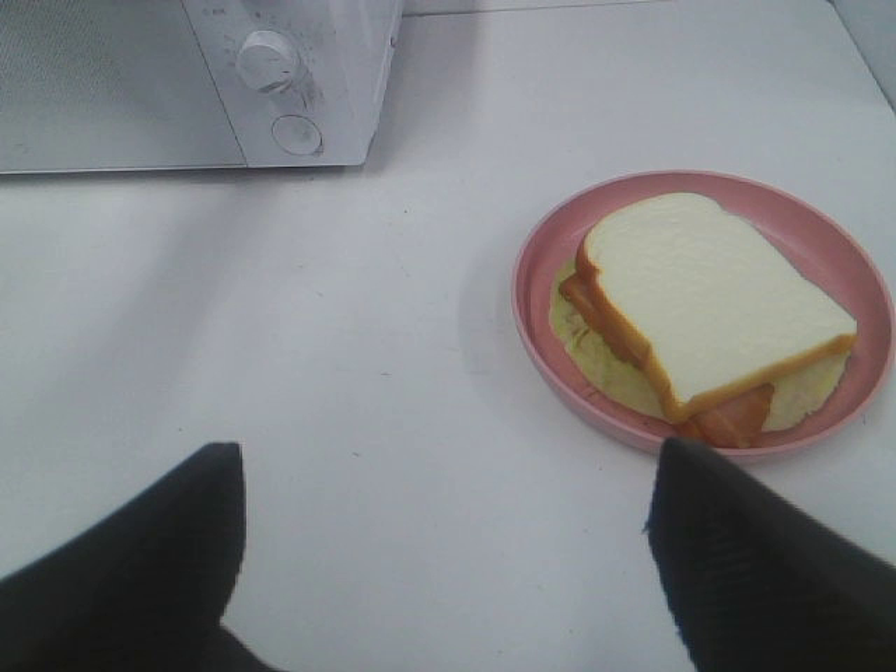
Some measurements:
Question: Hey, which is nearer the camera, the round pink plate at 816,245 or the round button at 297,133?
Answer: Looks like the round pink plate.

Question: width of the round button at 297,133?
Answer: 35 millimeters wide.

Question: Width across the sandwich at 682,314, please.
Answer: Maybe 151 millimeters.

Question: Given the white microwave at 116,84 and the sandwich at 682,314, return the one farther from the camera.
Answer: The white microwave is further away.

